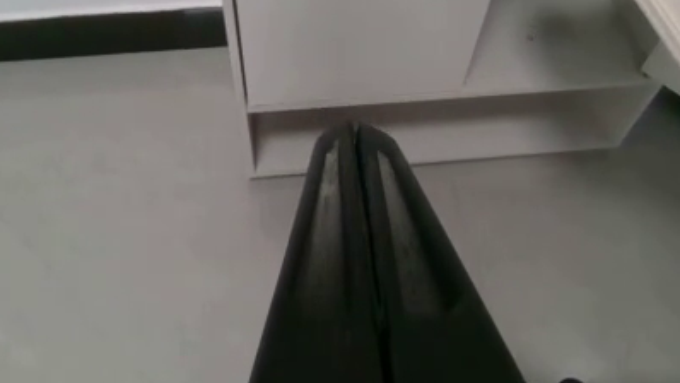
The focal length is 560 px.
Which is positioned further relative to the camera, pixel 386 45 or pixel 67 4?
pixel 67 4

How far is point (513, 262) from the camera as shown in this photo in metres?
0.645

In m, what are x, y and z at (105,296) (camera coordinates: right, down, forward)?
(-0.249, 0.110, 0.579)

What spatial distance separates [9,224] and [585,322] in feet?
2.112

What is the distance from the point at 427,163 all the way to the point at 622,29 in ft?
0.889

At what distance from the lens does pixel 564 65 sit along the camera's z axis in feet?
2.053

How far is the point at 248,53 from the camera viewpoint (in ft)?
1.630

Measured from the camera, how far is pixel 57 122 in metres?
0.689

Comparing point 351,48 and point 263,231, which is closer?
point 351,48

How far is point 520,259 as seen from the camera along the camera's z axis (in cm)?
64.9

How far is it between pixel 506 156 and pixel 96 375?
0.536 metres

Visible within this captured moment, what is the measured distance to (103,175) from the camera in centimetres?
65.7

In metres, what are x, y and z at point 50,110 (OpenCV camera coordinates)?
(-0.377, -0.105, 0.697)

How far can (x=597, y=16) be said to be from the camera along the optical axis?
2.180 ft

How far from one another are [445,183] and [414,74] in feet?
0.596

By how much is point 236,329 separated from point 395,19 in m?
0.343

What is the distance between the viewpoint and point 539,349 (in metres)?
0.592

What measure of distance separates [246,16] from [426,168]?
12.83 inches

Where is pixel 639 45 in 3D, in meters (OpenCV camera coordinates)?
(0.334, -0.164, 0.633)

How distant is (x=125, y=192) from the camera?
0.647m

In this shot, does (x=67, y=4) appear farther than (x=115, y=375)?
Yes
